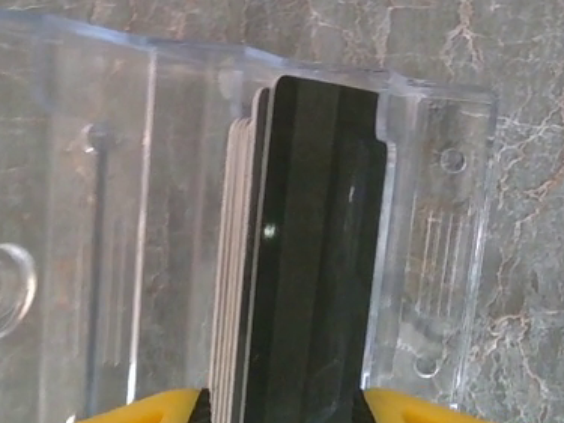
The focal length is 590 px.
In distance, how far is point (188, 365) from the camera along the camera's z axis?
0.195 metres

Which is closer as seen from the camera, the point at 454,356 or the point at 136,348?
the point at 454,356

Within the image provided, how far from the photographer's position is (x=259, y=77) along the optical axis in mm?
177

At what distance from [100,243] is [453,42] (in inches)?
5.02

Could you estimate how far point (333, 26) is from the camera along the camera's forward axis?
170 millimetres

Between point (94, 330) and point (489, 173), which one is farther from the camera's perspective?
point (94, 330)

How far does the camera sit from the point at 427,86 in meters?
0.167

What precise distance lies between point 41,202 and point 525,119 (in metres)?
0.155

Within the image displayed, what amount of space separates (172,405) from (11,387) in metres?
0.156

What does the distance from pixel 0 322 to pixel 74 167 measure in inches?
2.51

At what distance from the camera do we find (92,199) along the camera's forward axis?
0.194m

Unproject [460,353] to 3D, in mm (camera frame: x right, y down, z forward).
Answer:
(53, 42, 176)

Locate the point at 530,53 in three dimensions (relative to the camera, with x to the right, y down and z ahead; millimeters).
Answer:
(68, -44, 160)

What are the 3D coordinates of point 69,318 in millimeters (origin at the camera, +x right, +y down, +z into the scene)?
(-73, 37, 202)

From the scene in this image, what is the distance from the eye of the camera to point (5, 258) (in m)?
0.205

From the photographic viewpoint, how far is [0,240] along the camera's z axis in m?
0.204

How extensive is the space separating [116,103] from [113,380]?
0.307 ft

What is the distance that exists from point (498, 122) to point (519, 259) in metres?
0.040

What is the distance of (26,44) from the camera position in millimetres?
192

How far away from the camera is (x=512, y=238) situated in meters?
0.168

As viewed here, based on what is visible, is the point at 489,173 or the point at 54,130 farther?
the point at 54,130
